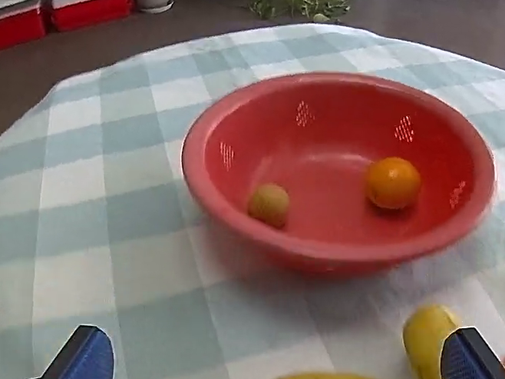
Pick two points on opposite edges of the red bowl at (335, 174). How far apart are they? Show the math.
Physical size ≈ 18.8 cm
Opposite edges: (183, 174), (496, 174)
Size in the image = 496 - 183 = 313 px
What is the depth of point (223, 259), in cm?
29.9
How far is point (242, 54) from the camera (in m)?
0.514
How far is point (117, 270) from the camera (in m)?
0.291
